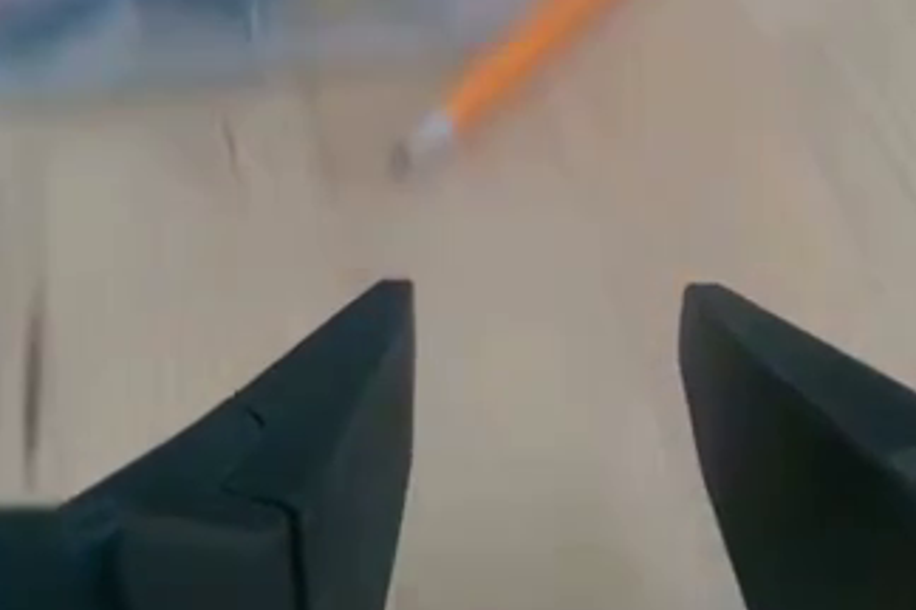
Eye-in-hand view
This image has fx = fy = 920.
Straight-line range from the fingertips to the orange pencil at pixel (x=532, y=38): 87 millimeters.
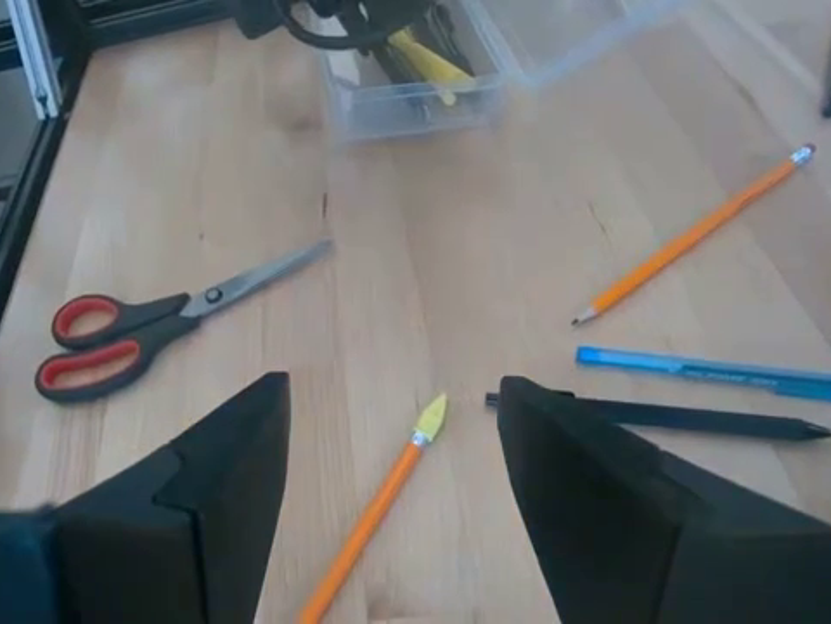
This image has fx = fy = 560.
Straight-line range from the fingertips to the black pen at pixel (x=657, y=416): 205 millimeters.
